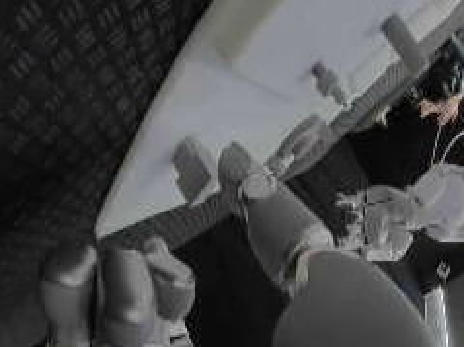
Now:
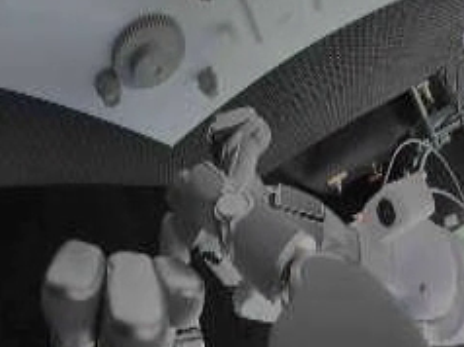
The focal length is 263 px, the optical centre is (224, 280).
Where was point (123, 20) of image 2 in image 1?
[290, 130]
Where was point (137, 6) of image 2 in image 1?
[299, 121]
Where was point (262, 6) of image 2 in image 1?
[361, 83]
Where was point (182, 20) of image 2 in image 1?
[317, 112]
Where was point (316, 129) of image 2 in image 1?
[372, 103]
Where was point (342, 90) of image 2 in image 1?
[394, 77]
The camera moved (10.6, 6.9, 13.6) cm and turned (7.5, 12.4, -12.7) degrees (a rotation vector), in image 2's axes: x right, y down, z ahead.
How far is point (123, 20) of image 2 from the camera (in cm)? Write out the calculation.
Match in image 1: (290, 130)
Lens distortion: too large to triangulate
Depth ≈ 14.5 cm
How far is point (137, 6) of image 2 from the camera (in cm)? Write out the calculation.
Match in image 1: (299, 121)
Lens distortion: too large to triangulate
Depth ≈ 14.0 cm
